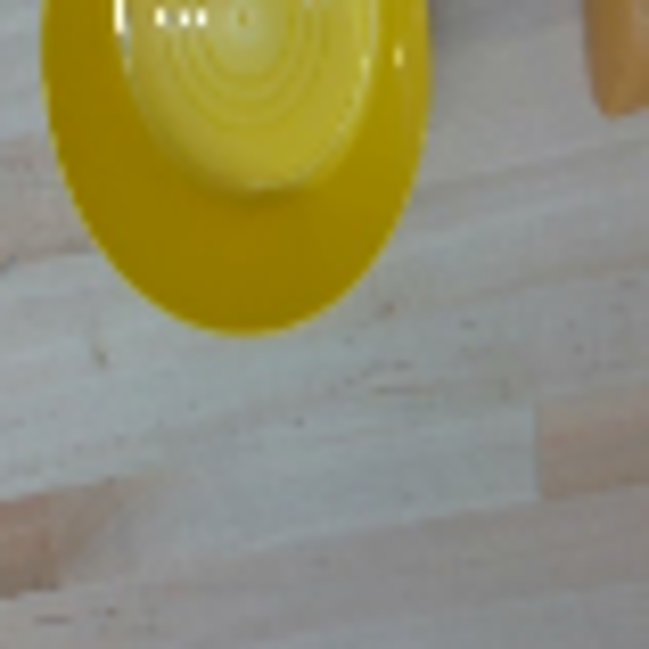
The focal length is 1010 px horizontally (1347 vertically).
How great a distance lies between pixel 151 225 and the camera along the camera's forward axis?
0.347 m

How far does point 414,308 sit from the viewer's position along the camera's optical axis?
0.378 m

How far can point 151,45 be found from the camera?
1.162 ft

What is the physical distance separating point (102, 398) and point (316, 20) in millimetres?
137

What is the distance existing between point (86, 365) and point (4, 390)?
0.111ft

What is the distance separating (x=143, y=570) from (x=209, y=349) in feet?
0.261

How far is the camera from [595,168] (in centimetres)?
35.9

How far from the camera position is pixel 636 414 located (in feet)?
1.284

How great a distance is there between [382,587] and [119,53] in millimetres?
191

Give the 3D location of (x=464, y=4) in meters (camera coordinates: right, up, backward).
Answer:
(0.047, 0.081, -0.343)

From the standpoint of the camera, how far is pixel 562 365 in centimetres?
38.4

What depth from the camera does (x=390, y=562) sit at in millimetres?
414

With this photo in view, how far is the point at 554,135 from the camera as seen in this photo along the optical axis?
0.355 m

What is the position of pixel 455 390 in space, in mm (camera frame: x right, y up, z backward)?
(50, -19, -388)

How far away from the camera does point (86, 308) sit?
38.2cm

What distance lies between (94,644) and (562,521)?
0.642 ft

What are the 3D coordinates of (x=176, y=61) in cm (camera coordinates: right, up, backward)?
(-5.2, 7.0, -35.6)

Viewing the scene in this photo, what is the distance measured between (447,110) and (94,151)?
122 millimetres
